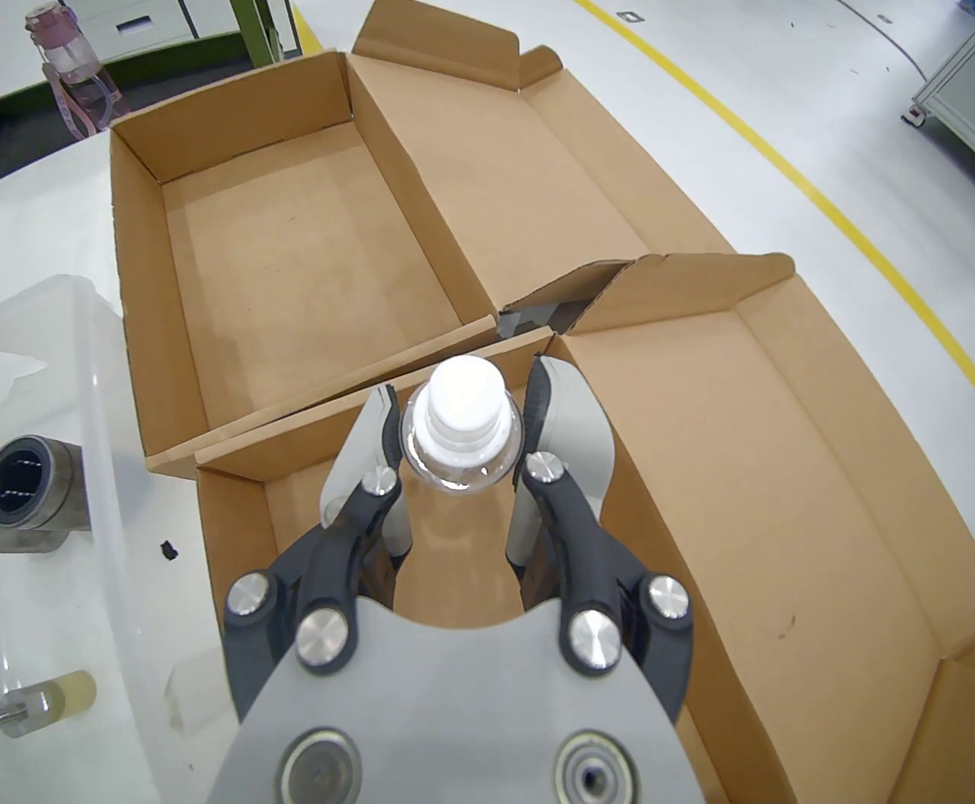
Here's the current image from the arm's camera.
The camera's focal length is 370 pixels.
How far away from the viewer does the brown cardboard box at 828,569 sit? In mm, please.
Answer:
about 205 mm
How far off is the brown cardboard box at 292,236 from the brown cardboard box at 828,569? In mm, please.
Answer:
about 465 mm
